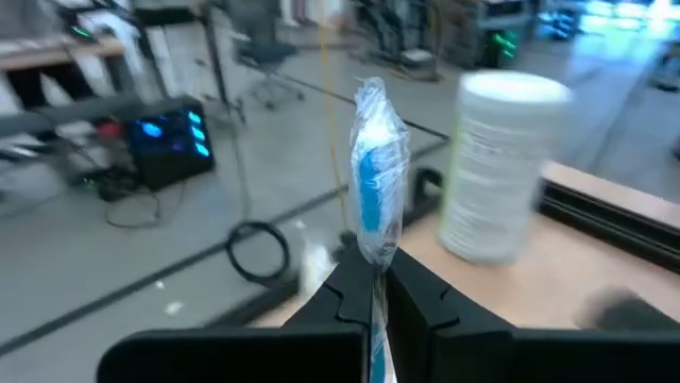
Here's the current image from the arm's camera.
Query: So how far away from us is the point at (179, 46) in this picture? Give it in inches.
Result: 113.4 in
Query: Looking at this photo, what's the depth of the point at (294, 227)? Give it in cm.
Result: 182.7 cm
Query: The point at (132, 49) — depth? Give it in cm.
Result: 225.6 cm
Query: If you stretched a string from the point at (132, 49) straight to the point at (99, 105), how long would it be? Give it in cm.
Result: 51.8 cm
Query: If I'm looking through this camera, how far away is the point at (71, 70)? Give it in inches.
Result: 78.6 in
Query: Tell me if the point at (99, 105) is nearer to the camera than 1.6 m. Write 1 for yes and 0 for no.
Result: 0
